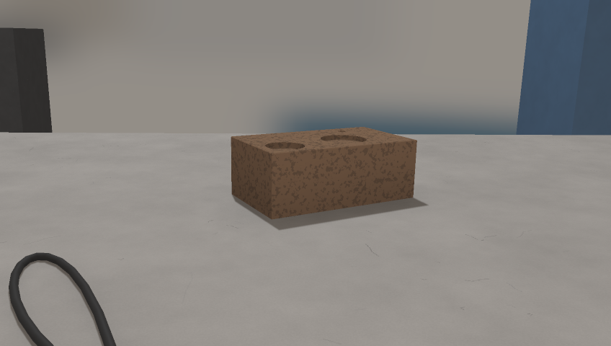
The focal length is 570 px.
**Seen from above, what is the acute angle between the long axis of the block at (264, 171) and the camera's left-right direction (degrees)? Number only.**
30

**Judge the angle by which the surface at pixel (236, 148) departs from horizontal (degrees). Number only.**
90

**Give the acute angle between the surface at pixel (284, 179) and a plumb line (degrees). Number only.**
0

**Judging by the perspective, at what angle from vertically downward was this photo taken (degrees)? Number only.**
76

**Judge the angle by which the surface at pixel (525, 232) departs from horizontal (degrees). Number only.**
0

